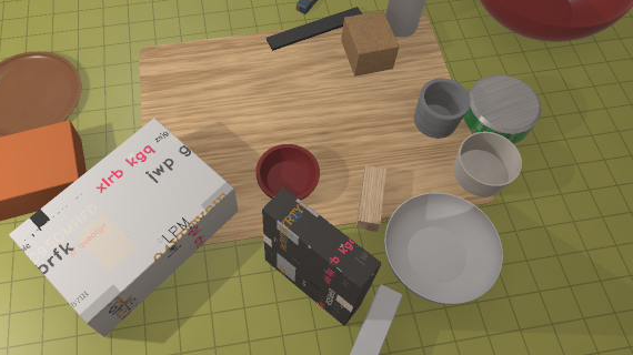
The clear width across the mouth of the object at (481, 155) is 6.6 centimetres.
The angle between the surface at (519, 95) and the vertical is 90°.
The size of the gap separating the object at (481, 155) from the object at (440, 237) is 2.5 centimetres.
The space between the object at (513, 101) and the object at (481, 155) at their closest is 0.8 centimetres.
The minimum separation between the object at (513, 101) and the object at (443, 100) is 0.6 centimetres.
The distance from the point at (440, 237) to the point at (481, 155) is 12.1 centimetres.
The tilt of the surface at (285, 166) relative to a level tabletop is 2°.
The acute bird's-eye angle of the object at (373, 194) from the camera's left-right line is 81°.
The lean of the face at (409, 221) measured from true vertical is 60°.
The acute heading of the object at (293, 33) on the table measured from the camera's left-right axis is 26°.
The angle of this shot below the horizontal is 63°.
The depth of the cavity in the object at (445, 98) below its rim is 4.5 centimetres.
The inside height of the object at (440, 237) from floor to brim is 2.8 centimetres.
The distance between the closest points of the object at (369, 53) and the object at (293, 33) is 2.1 centimetres.
